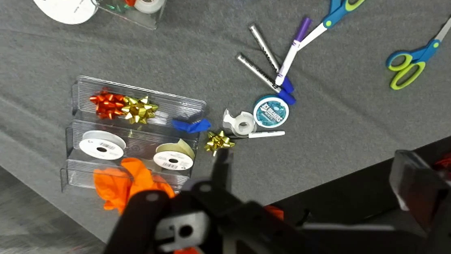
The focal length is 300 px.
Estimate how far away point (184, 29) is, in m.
0.551
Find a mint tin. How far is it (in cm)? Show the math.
Position in the image: (271, 111)
Opposite edges: (255, 106), (287, 117)
Span in pixels = sqrt((287 - 255)^2 + (117 - 106)^2) = 34 px
True span ≈ 7.8 cm
Distance = focal length * true span / span in pixels = 300 * 7.8 / 34 = 68.8 cm
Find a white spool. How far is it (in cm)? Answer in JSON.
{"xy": [174, 159], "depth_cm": 62.7}
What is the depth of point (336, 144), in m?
0.747
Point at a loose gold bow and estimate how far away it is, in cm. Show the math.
Position in the image: (219, 141)
Opposite edges: (204, 147), (227, 136)
Span in pixels = sqrt((227 - 204)^2 + (147 - 136)^2) = 25 px
True span ≈ 6.0 cm
Distance = focal length * true span / span in pixels = 300 * 6.0 / 25 = 72.0 cm
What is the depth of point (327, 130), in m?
0.718
